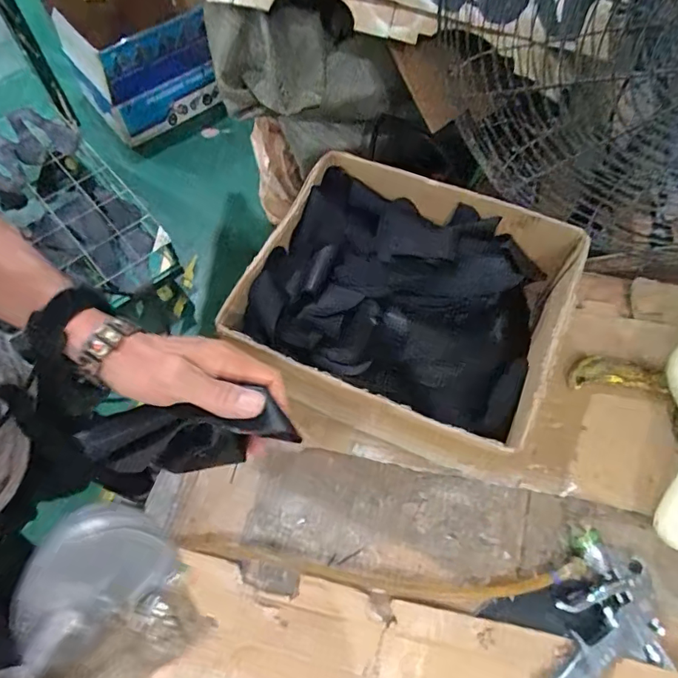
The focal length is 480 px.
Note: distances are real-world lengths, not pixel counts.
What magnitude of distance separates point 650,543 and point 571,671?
163mm

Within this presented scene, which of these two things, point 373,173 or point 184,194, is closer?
point 373,173

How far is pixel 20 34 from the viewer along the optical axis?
133.7 centimetres

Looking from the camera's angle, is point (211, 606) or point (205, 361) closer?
point (205, 361)

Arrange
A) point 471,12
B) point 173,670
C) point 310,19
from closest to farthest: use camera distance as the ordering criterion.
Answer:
point 173,670 < point 471,12 < point 310,19

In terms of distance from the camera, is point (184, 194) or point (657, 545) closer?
point (657, 545)

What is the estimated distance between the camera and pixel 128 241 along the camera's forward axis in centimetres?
141.3

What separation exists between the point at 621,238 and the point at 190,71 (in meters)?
1.49

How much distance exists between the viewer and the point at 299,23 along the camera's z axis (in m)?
0.85

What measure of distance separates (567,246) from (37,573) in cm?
56.9

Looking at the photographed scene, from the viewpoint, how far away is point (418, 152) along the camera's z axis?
3.192ft

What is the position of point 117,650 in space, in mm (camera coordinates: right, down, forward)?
(-88, 124, 193)

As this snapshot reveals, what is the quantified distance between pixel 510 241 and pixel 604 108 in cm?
28.8

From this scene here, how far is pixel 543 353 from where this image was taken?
467 mm

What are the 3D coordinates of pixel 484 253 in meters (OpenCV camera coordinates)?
(0.167, -0.098, 0.557)

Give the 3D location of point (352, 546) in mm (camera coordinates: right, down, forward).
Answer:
(14, 229, 536)

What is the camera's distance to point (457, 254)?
554 millimetres

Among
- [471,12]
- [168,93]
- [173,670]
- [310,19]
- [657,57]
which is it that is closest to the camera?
[173,670]

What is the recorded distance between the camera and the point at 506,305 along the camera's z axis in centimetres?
53.4

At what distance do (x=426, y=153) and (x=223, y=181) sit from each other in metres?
1.04

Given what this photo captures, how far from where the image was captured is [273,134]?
1.31 metres

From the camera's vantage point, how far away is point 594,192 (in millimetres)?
734

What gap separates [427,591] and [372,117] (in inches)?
33.51
